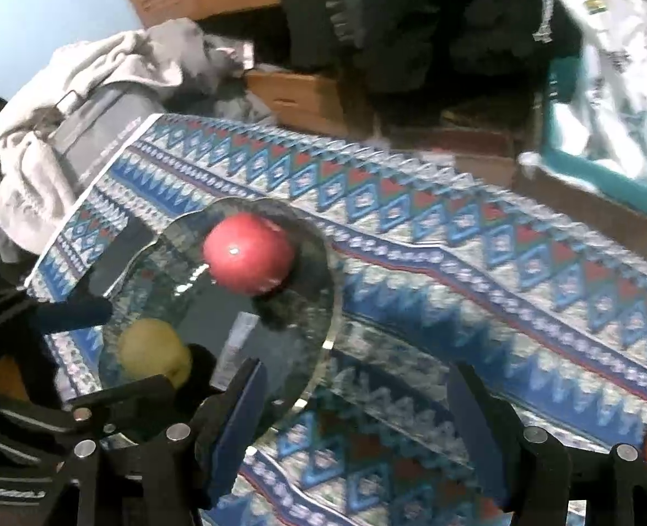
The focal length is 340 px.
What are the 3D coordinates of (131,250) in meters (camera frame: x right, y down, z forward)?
(-0.249, -0.019, 0.391)

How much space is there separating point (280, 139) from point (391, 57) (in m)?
0.224

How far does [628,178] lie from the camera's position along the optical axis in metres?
0.272

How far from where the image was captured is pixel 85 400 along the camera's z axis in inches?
4.05

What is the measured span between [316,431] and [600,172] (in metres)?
0.413

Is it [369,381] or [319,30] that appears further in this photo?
[319,30]

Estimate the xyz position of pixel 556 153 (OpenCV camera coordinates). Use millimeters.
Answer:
(273, -136, 322)

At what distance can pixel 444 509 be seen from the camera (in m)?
0.175

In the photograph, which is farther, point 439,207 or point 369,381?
point 439,207

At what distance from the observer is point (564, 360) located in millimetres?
205

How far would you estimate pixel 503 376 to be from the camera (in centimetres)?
21.1

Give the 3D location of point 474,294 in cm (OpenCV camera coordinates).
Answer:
(11.3, 2.3, 23.6)

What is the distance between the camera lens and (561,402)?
192 millimetres

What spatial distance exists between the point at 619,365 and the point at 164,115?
712mm

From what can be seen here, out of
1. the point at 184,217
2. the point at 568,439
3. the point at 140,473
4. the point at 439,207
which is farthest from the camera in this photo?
the point at 184,217

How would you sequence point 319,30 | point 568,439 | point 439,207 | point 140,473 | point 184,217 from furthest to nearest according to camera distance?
point 319,30 > point 184,217 > point 439,207 > point 568,439 > point 140,473

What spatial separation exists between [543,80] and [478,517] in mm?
563

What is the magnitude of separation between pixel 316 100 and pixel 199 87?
0.979 feet

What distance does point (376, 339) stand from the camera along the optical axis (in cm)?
23.7

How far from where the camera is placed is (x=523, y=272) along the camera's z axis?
9.38 inches

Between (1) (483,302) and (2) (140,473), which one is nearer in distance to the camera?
(2) (140,473)

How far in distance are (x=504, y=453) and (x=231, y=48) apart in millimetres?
1037

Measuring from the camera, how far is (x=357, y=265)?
0.295m
